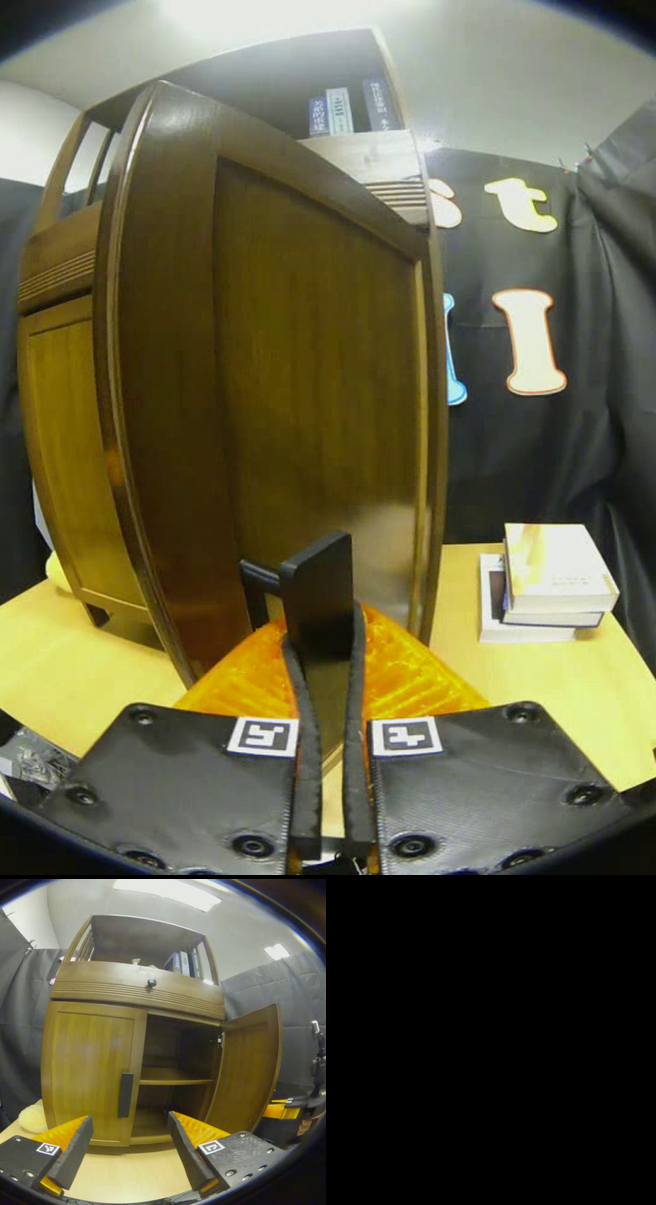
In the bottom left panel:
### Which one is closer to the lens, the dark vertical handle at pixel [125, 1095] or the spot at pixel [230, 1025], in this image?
The dark vertical handle at pixel [125, 1095], I think.

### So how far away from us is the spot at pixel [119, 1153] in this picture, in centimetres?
Its depth is about 41.3 cm.

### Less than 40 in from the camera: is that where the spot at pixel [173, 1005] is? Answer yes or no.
yes

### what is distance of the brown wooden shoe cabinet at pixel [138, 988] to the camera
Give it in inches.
It's roughly 15.7 in from the lens.

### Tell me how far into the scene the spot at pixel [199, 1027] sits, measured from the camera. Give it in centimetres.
Estimated at 63.5 cm.

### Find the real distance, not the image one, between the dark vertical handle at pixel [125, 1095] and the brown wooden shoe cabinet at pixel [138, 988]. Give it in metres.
It comes to 0.346 m.

